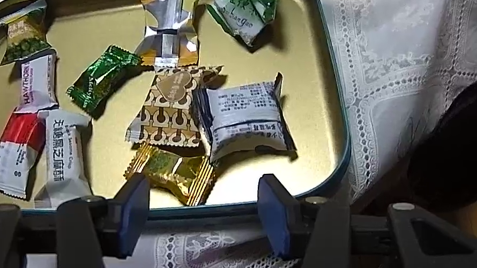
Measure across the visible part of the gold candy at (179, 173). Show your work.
Real size ≈ 5.1 cm
Edge pixels: (136, 153), (210, 188)
Apparent size = √((210 - 136)² + (188 - 153)²) = 82 px
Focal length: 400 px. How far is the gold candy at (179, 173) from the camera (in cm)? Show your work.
Depth = focal length · real size / apparent size = 400 · 5.1 / 82 = 24.9 cm
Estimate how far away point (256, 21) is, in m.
0.293
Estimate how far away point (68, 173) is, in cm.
24.3
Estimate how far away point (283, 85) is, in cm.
27.7
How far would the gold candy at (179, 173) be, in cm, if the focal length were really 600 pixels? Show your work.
Depth = focal length · real size / apparent size = 600 · 5.1 / 82 = 37.3 cm
